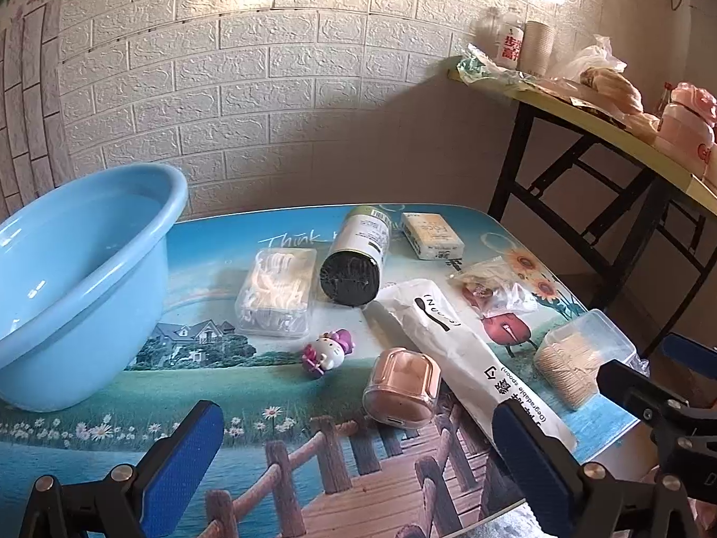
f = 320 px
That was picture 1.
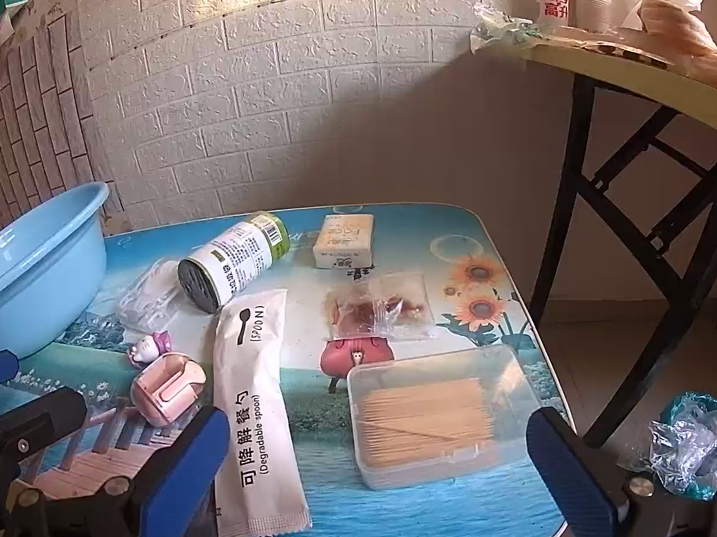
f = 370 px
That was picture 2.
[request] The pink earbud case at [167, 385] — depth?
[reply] About 18.2 cm.
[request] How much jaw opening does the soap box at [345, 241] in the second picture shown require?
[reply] About 4.9 cm.
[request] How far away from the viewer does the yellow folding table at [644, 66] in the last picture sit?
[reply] About 16.7 cm.
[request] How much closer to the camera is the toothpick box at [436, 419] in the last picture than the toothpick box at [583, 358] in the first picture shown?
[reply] 3.2 cm.
